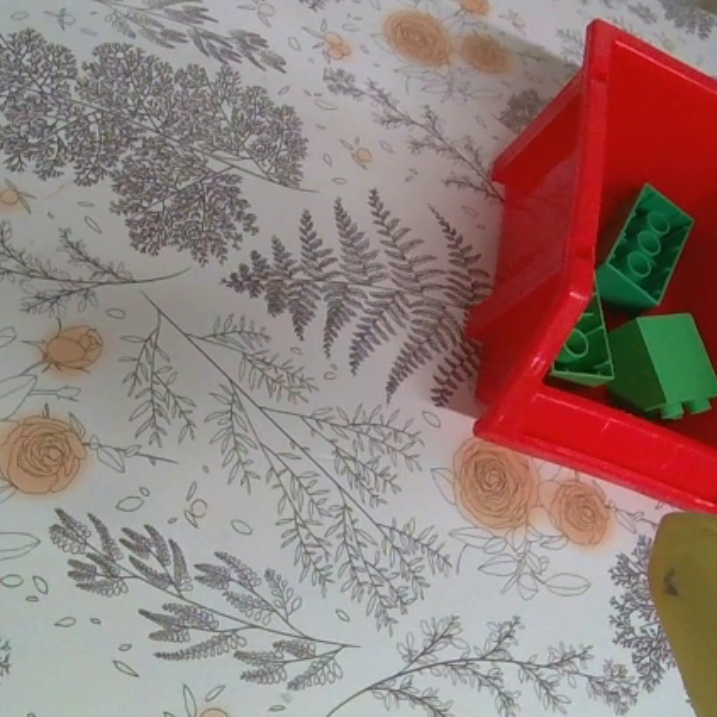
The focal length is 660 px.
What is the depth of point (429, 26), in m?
0.37
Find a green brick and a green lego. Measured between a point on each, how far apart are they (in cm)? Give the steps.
Green brick: at (582, 361), depth ≈ 28.6 cm
Green lego: at (665, 377), depth ≈ 27.6 cm
Gap in the image plane ≈ 3.2 cm
Depth gap = 28.6 − 27.6 = 1.0 cm
Distance = √(gap in the image plane² + depth gap²) = √(3.2² + 1.0²) = 3.4 cm
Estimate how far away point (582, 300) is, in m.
0.22
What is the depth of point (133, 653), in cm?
21.0
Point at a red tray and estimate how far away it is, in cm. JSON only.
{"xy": [638, 119], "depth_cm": 30.7}
